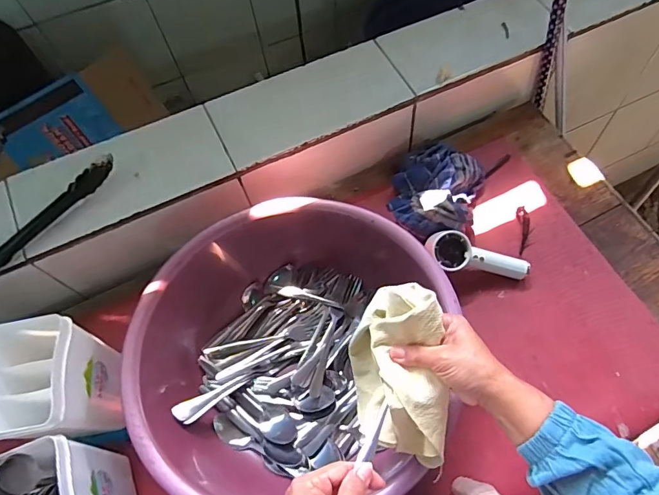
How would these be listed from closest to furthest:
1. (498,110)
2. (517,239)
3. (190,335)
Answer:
(190,335) → (517,239) → (498,110)

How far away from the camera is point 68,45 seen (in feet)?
4.704

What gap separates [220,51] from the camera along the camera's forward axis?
1612 mm

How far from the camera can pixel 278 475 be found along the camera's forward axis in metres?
0.546

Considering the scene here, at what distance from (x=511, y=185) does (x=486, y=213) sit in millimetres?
66

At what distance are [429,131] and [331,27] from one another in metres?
1.112

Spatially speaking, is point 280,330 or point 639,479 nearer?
point 639,479

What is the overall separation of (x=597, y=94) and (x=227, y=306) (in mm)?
925

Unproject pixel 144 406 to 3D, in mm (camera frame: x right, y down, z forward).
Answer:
(-211, 184, 516)

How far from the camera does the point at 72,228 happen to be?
65.6 cm

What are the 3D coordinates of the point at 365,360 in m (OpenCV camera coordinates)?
(0.039, 0.122, 0.464)

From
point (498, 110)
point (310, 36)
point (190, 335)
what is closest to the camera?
point (190, 335)

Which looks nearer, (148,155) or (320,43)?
(148,155)

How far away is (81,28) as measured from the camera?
142.1cm

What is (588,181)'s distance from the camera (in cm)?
73.1

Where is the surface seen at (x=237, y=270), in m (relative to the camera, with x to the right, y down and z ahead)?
(-0.134, 0.036, 0.669)

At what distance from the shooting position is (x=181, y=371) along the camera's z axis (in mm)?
590

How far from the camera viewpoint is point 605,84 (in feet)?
3.181

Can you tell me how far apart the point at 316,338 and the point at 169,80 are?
1299 mm

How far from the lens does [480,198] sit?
2.438ft

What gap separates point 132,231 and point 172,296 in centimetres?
15.8

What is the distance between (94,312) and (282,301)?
1.014ft

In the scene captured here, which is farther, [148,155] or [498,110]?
[498,110]
